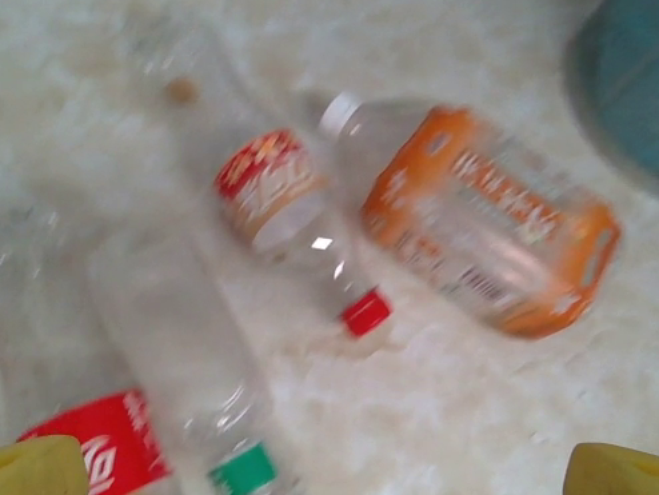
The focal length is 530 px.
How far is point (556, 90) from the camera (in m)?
0.459
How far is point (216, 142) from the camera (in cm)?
37.1
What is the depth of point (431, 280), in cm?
34.9
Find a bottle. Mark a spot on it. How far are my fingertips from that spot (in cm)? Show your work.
Where the fingertips would meet: pixel (326, 466), depth ≈ 9.4 cm
Bottle: pixel (515, 243), depth ≈ 29.8 cm
Forward = object depth - fingertip depth = 29.8 - 9.4 = 20.4 cm
Right of the fingertips ≈ 10.9 cm
Down from the fingertips ≈ -5.2 cm
Distance = √(forward² + right² + down²) = √(20.4² + 10.9² + (-5.2)²) = 23.7 cm
